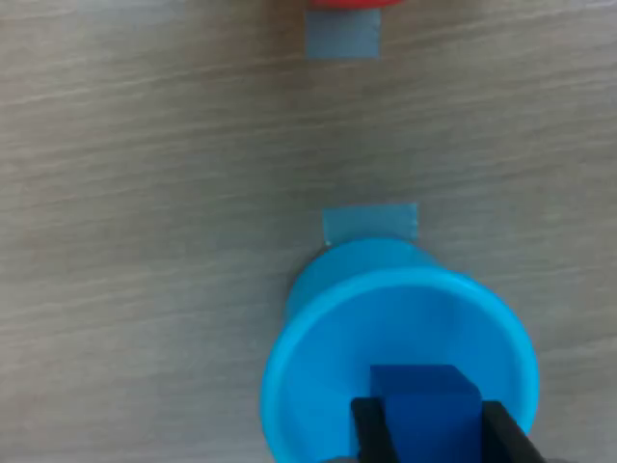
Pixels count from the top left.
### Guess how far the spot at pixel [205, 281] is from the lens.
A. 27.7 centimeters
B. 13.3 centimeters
A

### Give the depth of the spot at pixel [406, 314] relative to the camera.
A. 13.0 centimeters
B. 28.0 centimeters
B

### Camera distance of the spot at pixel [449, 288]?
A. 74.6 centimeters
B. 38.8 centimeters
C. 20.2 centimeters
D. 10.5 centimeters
C

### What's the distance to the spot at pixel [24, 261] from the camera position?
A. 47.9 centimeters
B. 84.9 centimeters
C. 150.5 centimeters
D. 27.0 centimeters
D

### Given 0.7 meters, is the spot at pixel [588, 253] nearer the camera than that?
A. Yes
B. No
A

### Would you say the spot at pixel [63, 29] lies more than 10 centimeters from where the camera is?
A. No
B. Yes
B

